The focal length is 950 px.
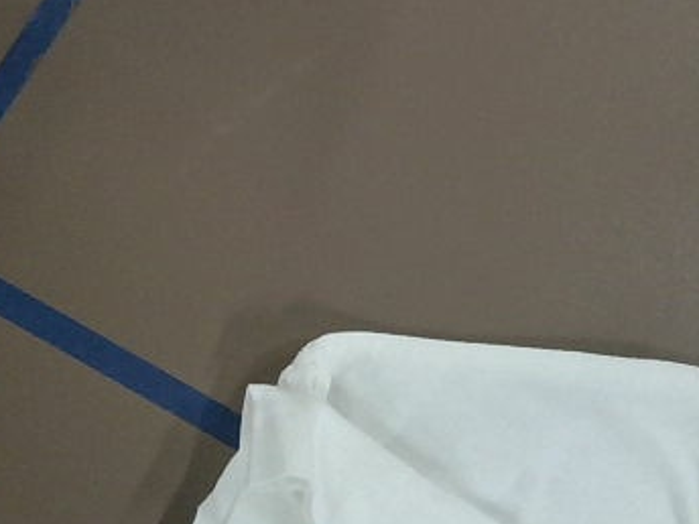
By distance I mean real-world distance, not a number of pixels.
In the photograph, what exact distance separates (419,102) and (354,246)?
0.05 meters

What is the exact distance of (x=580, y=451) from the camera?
1.014 ft

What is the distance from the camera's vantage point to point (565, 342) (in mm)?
315

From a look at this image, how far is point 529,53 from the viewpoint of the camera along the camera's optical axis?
0.32m

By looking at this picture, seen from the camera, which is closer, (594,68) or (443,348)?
(443,348)

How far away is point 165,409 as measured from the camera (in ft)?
0.95

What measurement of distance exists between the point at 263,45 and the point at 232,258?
0.231 feet

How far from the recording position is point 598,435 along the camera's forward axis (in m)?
0.31

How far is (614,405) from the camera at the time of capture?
12.29 inches

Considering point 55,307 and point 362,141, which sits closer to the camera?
point 55,307

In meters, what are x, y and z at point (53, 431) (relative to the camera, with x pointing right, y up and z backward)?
(-0.089, -0.051, -0.284)

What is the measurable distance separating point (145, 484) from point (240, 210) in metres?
0.09

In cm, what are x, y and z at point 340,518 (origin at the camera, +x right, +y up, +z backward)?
(-0.3, -7.8, -28.9)

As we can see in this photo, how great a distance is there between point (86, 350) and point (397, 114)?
12.4 cm

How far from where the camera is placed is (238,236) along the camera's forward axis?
29.8cm

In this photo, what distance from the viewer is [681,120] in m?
0.33

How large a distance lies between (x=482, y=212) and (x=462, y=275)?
2.2cm

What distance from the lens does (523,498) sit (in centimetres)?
30.5

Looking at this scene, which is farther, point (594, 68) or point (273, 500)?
point (594, 68)

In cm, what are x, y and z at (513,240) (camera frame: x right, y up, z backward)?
(5.4, 0.7, -31.4)

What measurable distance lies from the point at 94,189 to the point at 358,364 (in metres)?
0.10
